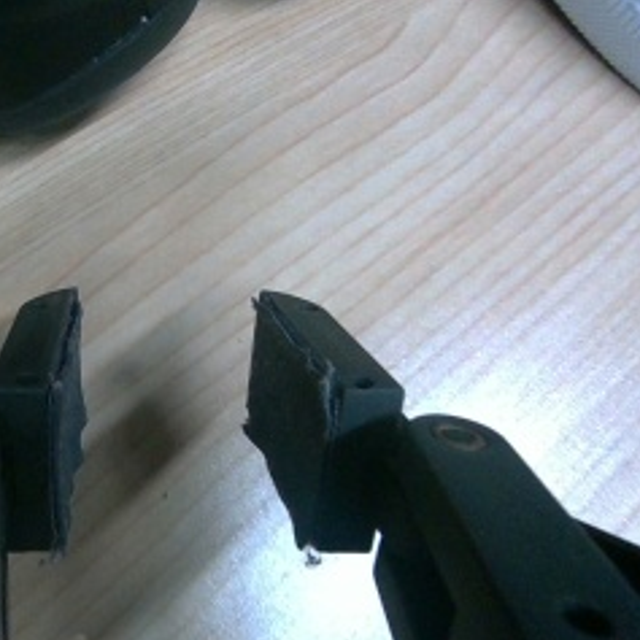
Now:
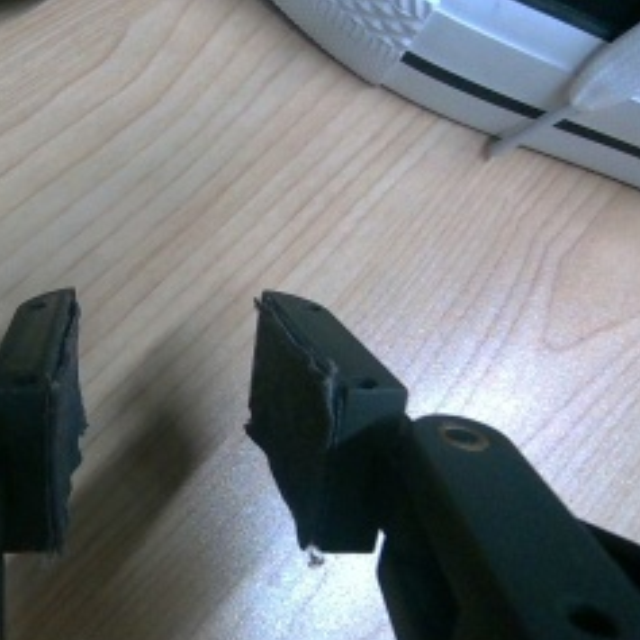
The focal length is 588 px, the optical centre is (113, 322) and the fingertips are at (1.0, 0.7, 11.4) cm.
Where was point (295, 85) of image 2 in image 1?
[572, 92]
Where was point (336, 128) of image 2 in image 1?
[613, 139]
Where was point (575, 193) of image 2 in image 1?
out of view
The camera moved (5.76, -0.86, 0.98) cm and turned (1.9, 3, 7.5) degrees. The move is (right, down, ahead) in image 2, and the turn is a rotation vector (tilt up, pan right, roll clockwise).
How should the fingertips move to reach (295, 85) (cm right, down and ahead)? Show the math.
Match in image 1: (572, 92)
Lens distortion: small
With the camera's turn undone = (572, 92) rotated by (-1.9, -3, -7.5) degrees = (488, 69)
Parallax in x = 488 - 295 = 193 px
Pixels from centre = 488 - 113 = 375 px
Depth = (focal length × move right - pixels from centre × move ahead) / parallax = (588 × 5.76 - 375 × 0.98) / 193 = (3386.88 - 367.5) / 193 = 3019.38 / 193 = 15.6 cm
Right of the camera = (x - centre x) × depth / focal length = (295 - 113) × 15.6 / 588 = 4.8 cm
Down from the camera = (y - centre y) × depth / focal length = (85 - 322) × 15.6 / 588 = -6.3 cm
From the fingertips = (right, down, depth) - fingertips = (4.8, -6.3, 15.6) - (1.0, 0.7, 11.4) = (3.8, -7.0, 4.2) cm
Is that point where the fingertips would close? no
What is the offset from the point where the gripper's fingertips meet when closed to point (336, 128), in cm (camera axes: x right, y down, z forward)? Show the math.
Match in image 1: (613, 139)
Lens distortion: small
With the camera's turn undone = (613, 139) rotated by (-1.9, -3, -7.5) degrees = (532, 109)
Parallax in x = 532 - 336 = 196 px
Pixels from centre = 532 - 113 = 419 px
Depth = (focal length × move right - pixels from centre × move ahead) / parallax = (588 × 5.76 - 419 × 0.98) / 196 = (3386.88 - 410.62) / 196 = 2976.26 / 196 = 15.2 cm
Right of the camera = (x - centre x) × depth / focal length = (336 - 113) × 15.2 / 588 = 5.8 cm
Down from the camera = (y - centre y) × depth / focal length = (128 - 322) × 15.2 / 588 = -5.0 cm
From the fingertips = (right, down, depth) - fingertips = (5.8, -5.0, 15.2) - (1.0, 0.7, 11.4) = (4.8, -5.7, 3.8) cm
Is that point where the fingertips would close? no
